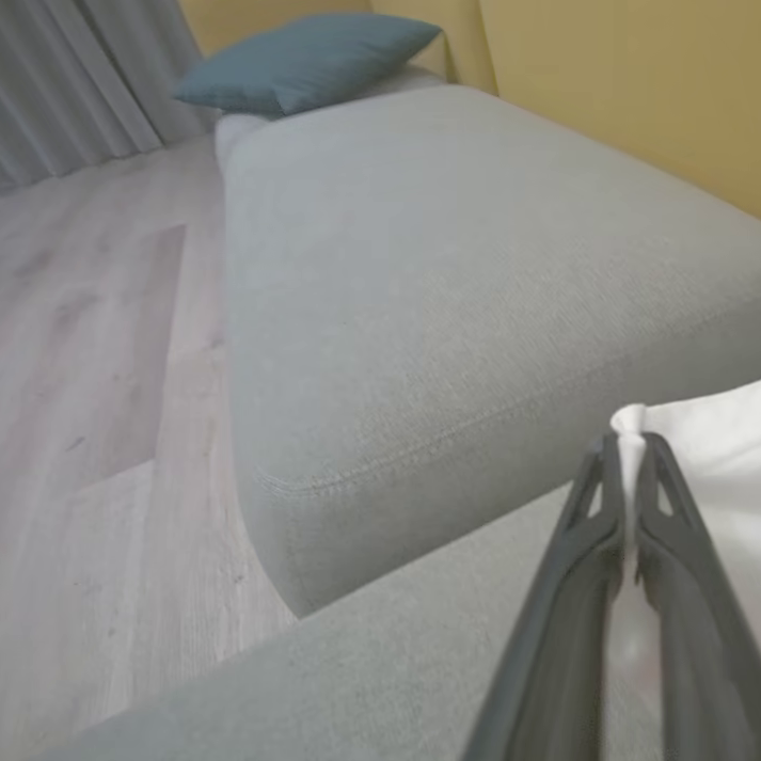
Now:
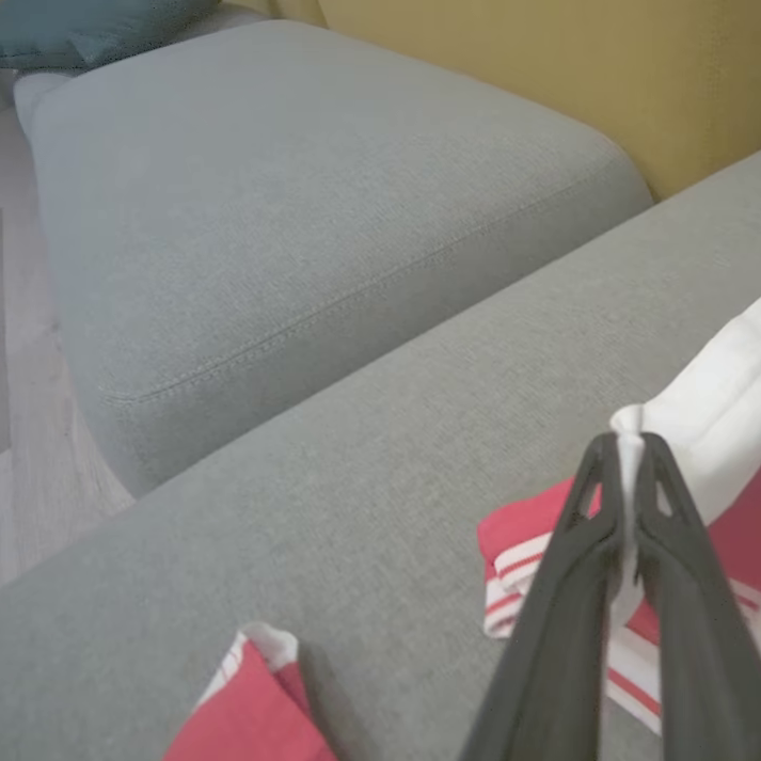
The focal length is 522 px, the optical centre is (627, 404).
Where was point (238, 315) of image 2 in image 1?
[410, 412]
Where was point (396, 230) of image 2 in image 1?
[577, 334]
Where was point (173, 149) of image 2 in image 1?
[358, 213]
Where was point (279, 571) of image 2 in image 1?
out of view
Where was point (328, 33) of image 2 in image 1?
[503, 105]
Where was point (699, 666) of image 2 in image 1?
on the gripper
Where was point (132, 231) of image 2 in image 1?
[314, 297]
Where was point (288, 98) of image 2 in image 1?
[470, 172]
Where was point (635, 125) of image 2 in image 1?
out of view
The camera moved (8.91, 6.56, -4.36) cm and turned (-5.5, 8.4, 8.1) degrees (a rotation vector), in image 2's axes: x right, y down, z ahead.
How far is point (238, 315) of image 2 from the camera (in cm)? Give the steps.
Same point in image 1: (410, 412)
Lens distortion: too large to triangulate
Depth: about 39.2 cm
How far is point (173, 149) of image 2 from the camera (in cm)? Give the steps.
Same point in image 1: (358, 213)
Lens distortion: too large to triangulate
Depth: about 56.4 cm
